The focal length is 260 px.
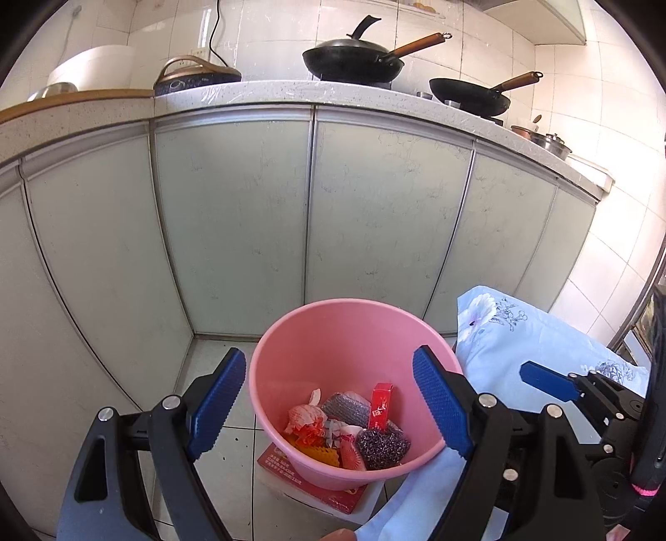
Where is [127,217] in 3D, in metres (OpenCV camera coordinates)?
(-0.422, -0.134, 0.396)

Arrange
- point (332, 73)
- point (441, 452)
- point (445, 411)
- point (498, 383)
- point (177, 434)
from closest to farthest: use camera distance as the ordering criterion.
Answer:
1. point (177, 434)
2. point (445, 411)
3. point (441, 452)
4. point (498, 383)
5. point (332, 73)

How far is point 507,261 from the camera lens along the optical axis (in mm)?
719

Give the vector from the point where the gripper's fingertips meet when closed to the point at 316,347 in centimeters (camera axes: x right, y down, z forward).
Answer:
(-2.0, 5.5, 21.2)

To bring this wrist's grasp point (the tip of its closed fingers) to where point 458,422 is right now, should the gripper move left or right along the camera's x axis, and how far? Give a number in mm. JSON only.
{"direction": "right", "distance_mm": 44}

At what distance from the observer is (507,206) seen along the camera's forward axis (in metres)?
0.601

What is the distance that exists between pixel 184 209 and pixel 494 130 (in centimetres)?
79.8

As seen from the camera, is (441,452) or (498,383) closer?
(441,452)

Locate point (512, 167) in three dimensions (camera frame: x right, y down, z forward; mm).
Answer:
(504, -319, 531)

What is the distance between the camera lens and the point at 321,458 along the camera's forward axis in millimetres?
276

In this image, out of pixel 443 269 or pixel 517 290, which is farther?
pixel 517 290

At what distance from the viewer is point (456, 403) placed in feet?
0.250

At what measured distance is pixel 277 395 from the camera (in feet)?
0.941

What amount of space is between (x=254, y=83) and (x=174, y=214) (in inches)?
14.32

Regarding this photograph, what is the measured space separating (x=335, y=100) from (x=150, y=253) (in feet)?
1.783

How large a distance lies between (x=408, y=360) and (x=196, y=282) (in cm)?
60.6

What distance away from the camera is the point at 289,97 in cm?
41.2

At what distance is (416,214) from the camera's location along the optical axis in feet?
1.993

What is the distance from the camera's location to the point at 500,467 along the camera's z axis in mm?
45

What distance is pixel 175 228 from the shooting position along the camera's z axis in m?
0.563

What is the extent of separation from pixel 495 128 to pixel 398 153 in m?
0.279

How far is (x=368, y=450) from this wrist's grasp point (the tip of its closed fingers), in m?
0.233

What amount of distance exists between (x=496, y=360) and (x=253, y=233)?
56.5cm

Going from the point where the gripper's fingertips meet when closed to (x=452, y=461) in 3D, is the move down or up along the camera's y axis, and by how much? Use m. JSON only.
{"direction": "down", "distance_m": 0.122}

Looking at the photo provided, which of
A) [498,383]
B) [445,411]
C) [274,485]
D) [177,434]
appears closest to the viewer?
[177,434]

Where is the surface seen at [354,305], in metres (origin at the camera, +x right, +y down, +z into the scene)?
(0.031, 0.030, 0.332)

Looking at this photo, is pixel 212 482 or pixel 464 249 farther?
pixel 464 249
